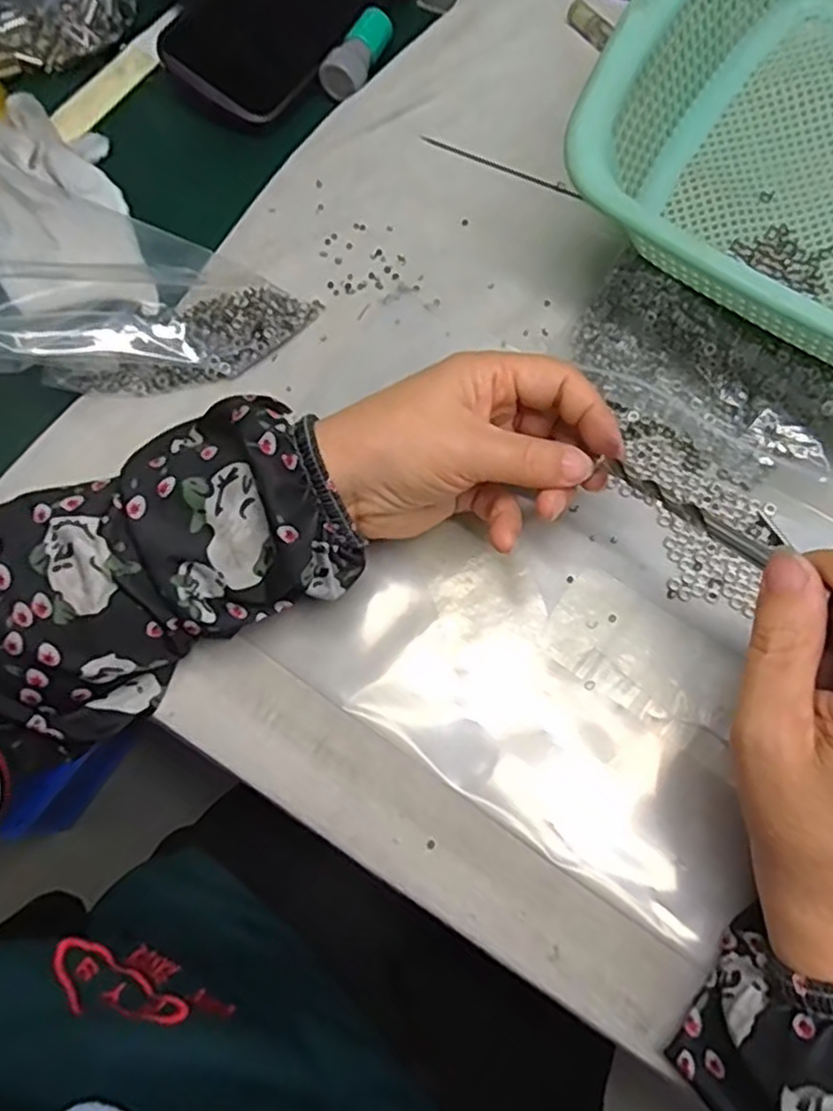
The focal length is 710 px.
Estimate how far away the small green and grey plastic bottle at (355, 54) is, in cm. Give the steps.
Edge pixels: (389, 16), (326, 93)
Actual span ≈ 6.1 cm
Span in pixels = √((389 - 326)² + (93 - 16)²) = 99 px
Depth = focal length × actual span / span in pixels = 710 × 6.1 / 99 = 43.7 cm
